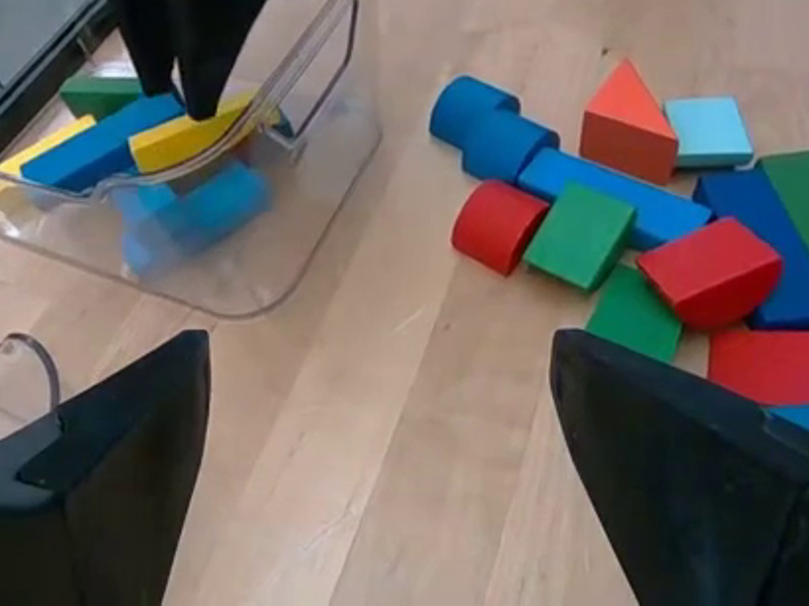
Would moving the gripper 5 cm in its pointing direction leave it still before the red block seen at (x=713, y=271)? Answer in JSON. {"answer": true}
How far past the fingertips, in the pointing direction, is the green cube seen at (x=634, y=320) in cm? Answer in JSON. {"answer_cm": 11.6}
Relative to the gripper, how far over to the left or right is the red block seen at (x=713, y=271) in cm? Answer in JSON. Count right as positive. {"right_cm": 13.1}
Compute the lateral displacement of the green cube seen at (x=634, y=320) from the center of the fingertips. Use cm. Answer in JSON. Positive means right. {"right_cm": 10.6}
